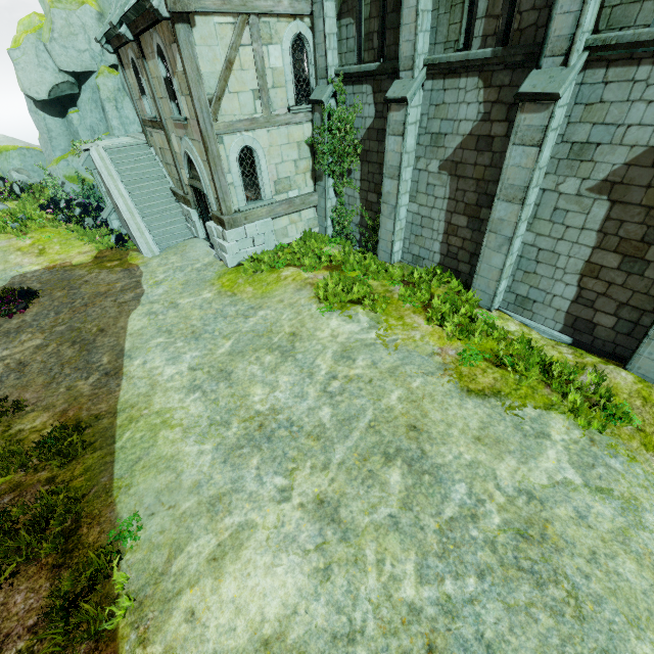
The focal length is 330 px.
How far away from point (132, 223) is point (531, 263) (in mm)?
15241

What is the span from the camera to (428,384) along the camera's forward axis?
22.1ft

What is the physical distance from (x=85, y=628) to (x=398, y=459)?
485 centimetres

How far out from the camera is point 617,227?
6.56 metres

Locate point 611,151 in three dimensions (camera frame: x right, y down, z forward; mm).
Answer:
(5446, -3354, 6258)

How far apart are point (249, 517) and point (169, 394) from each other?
3.70m

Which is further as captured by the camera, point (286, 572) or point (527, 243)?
point (527, 243)

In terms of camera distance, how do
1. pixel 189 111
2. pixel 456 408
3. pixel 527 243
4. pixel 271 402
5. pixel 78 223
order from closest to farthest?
pixel 456 408
pixel 271 402
pixel 527 243
pixel 189 111
pixel 78 223

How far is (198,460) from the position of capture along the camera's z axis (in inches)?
242

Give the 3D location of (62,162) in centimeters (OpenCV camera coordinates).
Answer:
(-1709, -1061, 2116)

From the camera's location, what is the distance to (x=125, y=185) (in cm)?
1505

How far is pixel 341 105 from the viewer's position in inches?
435

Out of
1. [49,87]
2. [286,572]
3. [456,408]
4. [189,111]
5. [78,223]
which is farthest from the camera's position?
[49,87]

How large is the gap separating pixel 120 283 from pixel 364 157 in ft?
32.9

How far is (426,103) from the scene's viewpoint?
8.86m

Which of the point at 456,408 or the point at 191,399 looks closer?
the point at 456,408

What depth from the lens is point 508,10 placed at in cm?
683

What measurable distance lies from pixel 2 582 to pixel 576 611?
772 centimetres

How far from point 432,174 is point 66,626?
462 inches

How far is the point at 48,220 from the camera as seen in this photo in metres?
17.1

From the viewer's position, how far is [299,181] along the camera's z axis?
12.8 metres

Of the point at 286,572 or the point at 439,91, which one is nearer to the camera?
the point at 286,572

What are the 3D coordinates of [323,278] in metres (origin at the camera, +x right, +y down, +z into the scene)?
(-0.11, -1.53, 10.30)
